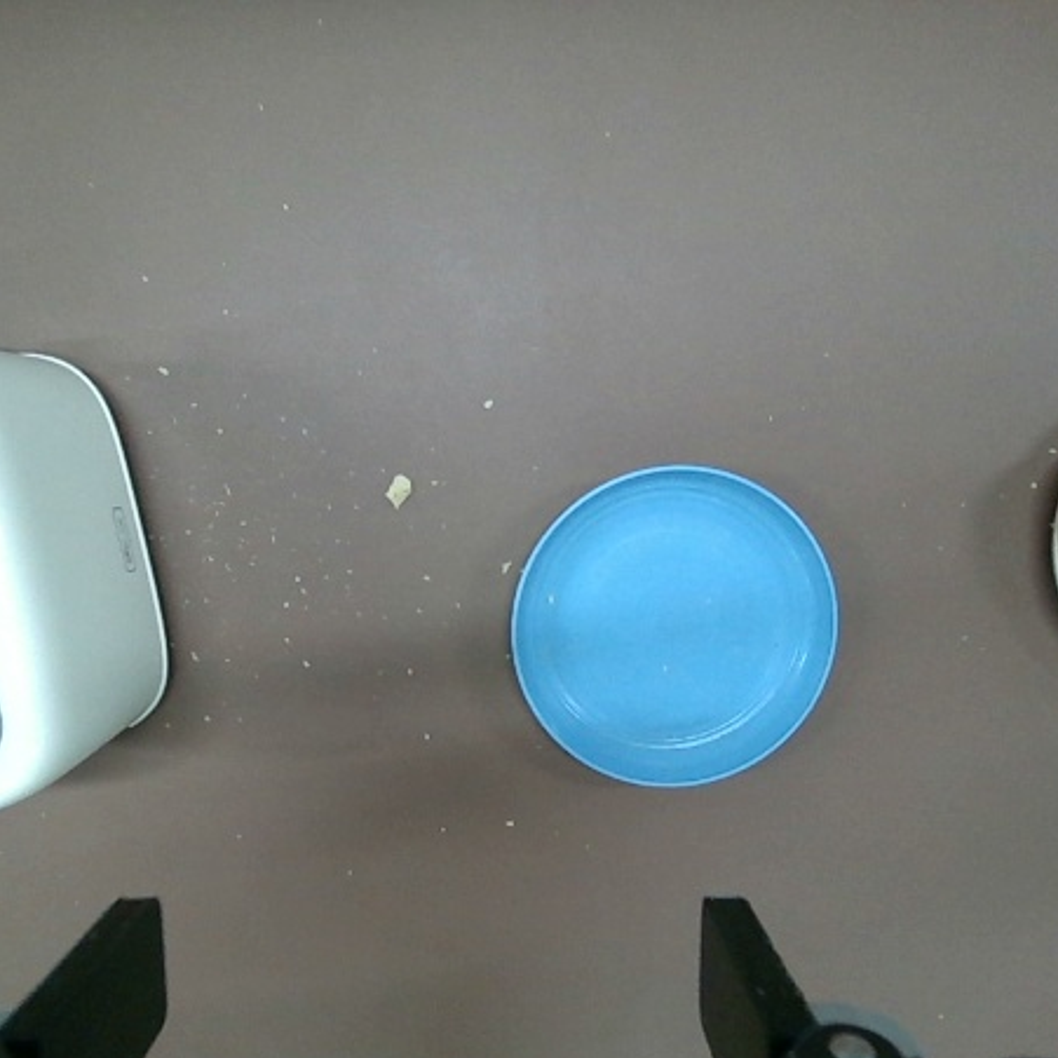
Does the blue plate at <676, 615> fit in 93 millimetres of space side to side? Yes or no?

no

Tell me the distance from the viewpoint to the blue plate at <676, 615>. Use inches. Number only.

22

